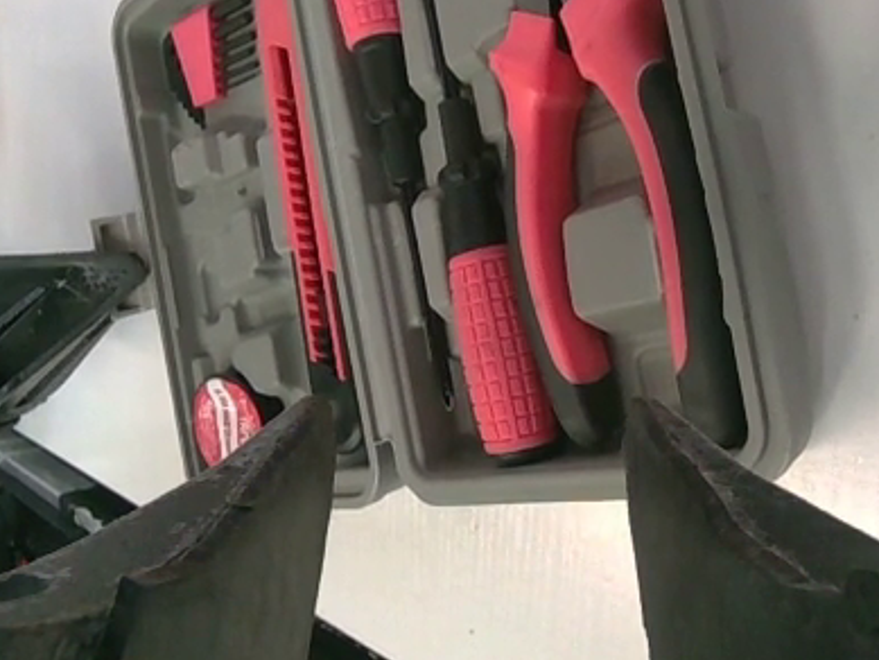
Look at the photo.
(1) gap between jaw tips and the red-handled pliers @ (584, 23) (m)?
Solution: 0.098
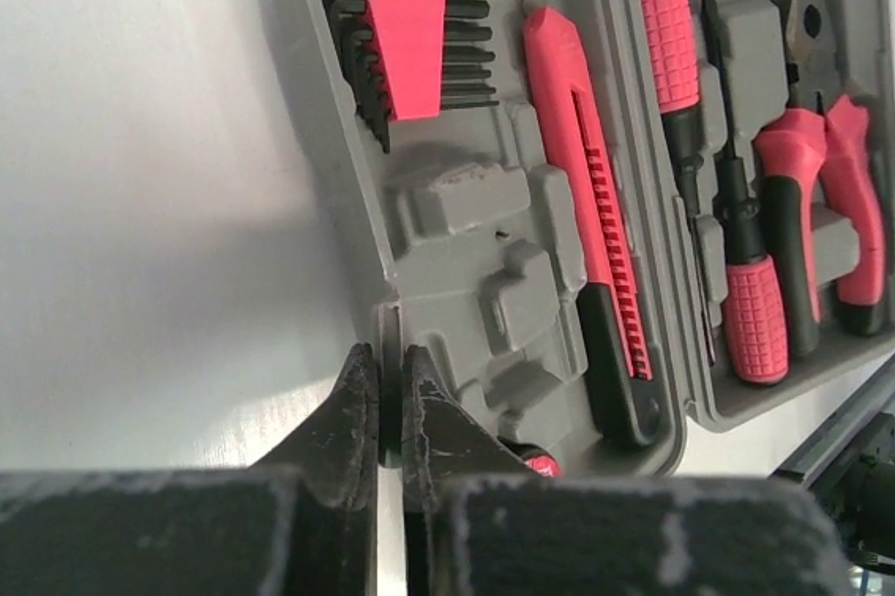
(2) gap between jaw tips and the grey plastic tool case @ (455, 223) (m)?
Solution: 0.042
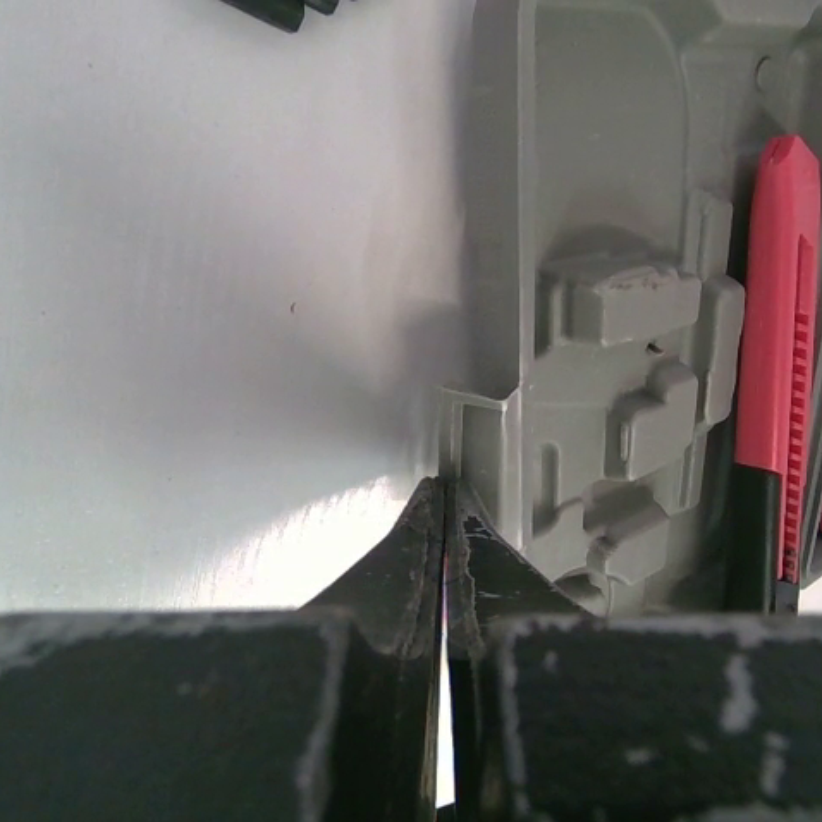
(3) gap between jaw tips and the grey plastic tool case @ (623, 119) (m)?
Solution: 0.097
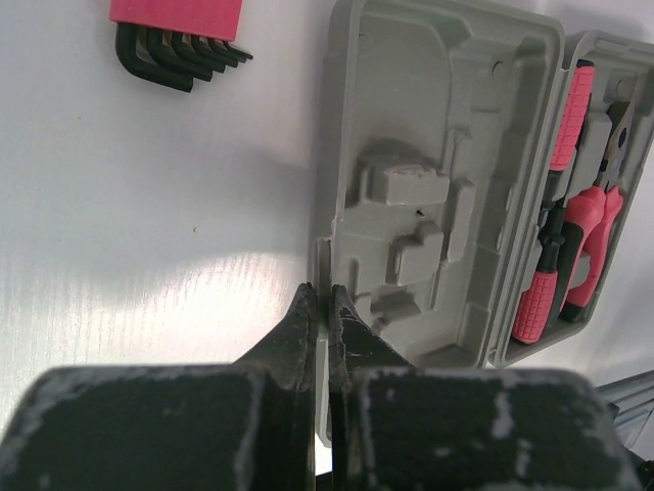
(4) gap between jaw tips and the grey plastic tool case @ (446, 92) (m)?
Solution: 0.111
